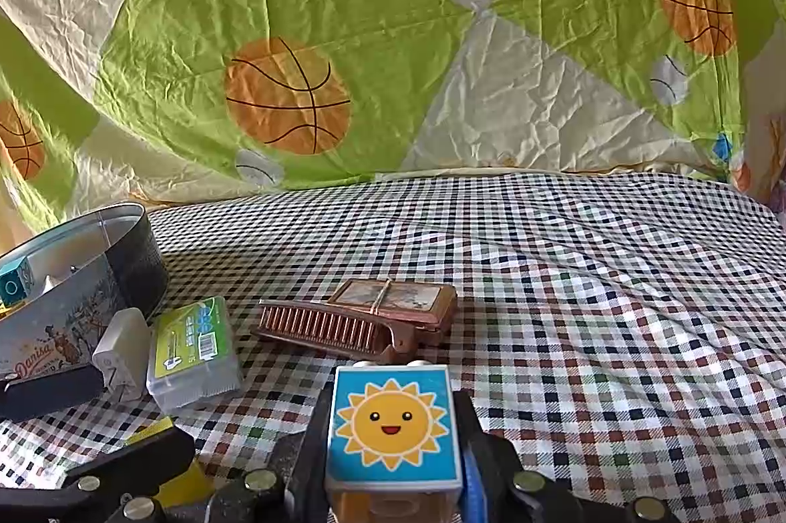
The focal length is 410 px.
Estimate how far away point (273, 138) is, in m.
0.473
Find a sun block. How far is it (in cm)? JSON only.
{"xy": [395, 473], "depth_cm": 8.5}
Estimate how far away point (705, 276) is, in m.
0.249
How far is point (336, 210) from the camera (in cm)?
43.7
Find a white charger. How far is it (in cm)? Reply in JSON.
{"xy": [120, 356], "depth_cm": 19.0}
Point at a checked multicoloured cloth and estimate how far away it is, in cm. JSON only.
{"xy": [644, 332], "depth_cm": 20.9}
